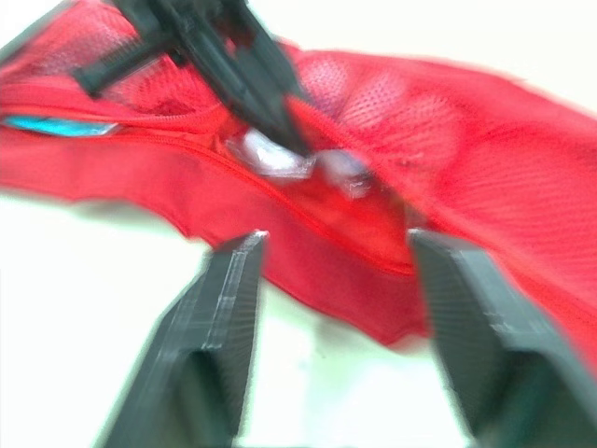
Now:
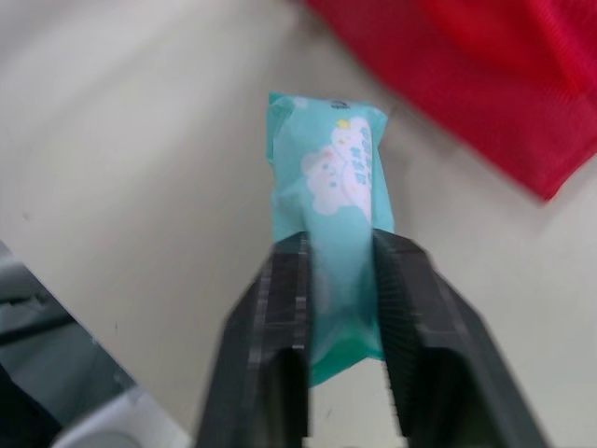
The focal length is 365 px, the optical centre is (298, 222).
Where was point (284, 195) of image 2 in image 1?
moved
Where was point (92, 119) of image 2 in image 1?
out of view
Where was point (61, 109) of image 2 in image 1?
out of view
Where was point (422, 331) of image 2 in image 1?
on the gripper
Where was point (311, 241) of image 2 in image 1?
moved
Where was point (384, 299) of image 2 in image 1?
on the gripper
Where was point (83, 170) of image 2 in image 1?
out of view
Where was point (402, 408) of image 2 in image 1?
on the gripper
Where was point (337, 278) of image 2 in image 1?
moved
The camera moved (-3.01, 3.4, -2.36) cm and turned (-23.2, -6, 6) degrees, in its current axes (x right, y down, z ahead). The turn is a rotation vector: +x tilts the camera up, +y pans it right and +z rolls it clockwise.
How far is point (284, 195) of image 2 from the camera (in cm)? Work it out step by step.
Match in image 1: it moved, so can't triangulate
Depth by eye ≈ 10.6 cm
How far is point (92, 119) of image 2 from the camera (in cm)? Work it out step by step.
Match in image 1: out of view, so can't triangulate
Depth by eye ≈ 17.8 cm
